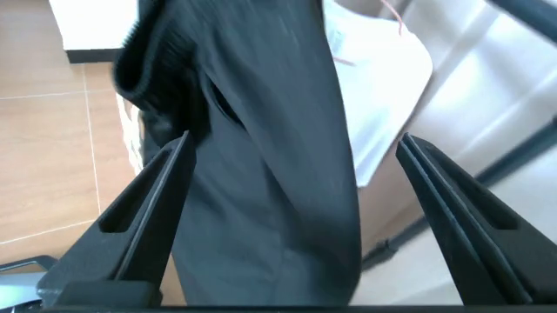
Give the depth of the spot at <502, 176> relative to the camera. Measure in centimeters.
53.3 cm
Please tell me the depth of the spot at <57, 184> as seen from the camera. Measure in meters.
1.206 m
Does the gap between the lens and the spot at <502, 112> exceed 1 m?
no
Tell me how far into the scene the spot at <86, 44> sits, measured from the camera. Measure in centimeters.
160.8 cm
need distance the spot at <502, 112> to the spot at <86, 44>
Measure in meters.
1.950 m
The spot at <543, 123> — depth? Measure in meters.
0.465 m
